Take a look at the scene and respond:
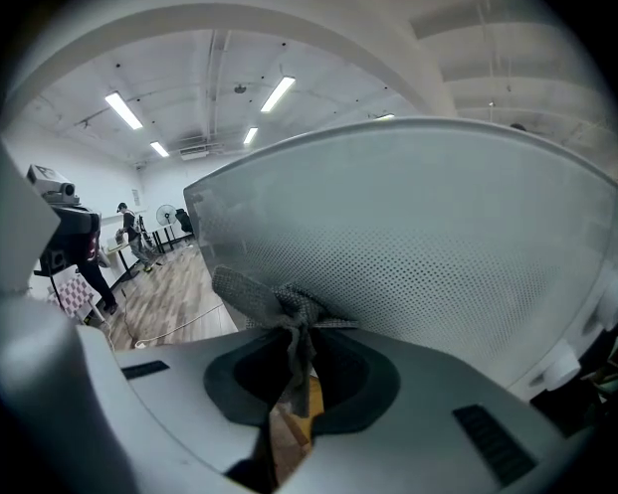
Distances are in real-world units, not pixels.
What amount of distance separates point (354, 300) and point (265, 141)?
594.3cm

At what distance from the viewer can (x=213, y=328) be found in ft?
3.800

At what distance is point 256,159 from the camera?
75mm

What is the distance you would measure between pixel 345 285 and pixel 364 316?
0.034m

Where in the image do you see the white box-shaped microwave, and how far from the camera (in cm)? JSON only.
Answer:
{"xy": [438, 243], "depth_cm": 4.9}

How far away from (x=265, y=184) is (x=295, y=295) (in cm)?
7.4

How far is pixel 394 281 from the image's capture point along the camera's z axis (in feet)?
0.211

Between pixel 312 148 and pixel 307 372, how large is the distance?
0.482 feet

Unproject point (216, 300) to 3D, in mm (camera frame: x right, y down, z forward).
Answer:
(-1075, 626, 1534)

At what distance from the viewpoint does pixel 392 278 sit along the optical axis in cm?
6.4

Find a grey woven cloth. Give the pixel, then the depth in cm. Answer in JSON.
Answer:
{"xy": [275, 297], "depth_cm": 10.0}

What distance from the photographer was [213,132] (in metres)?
3.528

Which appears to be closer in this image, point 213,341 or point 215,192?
point 213,341

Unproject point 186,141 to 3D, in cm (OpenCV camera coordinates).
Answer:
(-393.7, -339.4, 341.8)

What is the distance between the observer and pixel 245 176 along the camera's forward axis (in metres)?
0.083

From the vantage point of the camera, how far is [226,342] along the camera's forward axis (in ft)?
0.212

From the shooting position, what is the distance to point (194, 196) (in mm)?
122

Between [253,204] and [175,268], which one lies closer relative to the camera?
[253,204]
